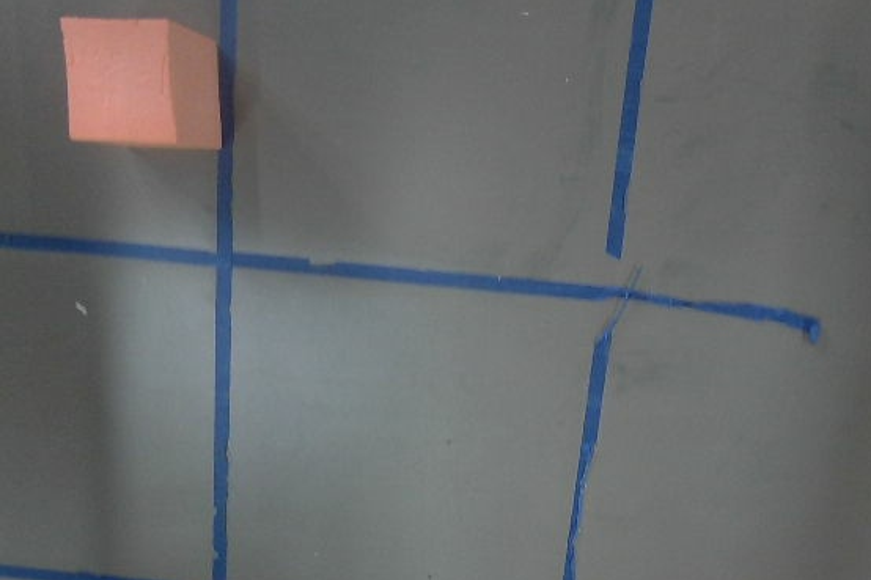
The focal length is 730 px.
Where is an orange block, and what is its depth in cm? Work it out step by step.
Pixel: (142, 74)
Opposite edges: (140, 146), (142, 20)
Apparent size = sqrt((142 - 140)^2 + (146 - 20)^2) = 126 px
Physical size: about 6.4 cm
Distance = focal length * physical size / apparent size = 730 * 6.4 / 126 = 37.1 cm
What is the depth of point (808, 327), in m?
0.46
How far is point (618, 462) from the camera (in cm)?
48.6
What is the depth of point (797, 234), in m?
0.45
